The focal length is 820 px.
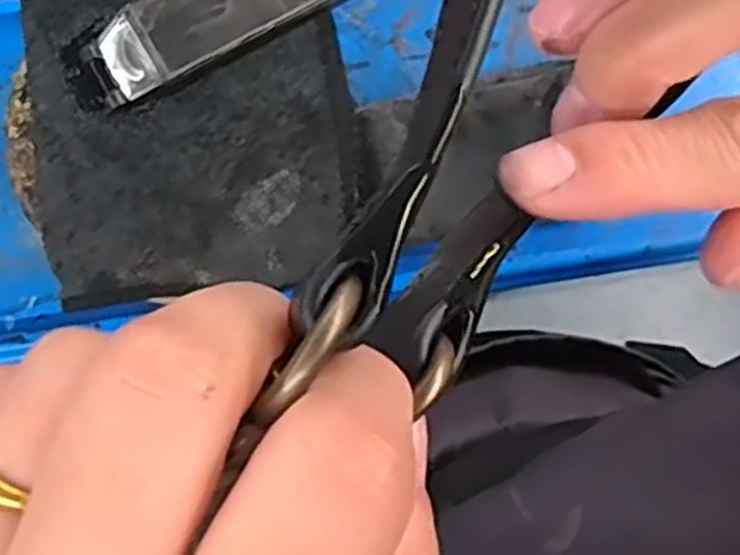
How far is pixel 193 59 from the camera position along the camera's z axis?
369 millimetres

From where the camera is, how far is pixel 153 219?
0.372m

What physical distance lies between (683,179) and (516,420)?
0.237m

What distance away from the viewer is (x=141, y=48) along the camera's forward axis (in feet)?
1.206

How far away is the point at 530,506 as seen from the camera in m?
0.258

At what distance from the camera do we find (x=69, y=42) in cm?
38.2

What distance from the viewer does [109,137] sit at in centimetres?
38.0

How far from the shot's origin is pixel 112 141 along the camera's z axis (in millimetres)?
380

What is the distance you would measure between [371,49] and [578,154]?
1.157 ft

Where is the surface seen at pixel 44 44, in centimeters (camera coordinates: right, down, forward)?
(-16.2, -11.5, 37.8)

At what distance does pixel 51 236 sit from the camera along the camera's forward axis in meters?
0.378

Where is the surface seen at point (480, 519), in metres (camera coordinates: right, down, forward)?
(0.031, 0.071, 0.266)

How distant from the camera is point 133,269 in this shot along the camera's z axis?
37.0 cm

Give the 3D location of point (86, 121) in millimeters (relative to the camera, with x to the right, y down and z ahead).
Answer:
(-139, -76, 379)
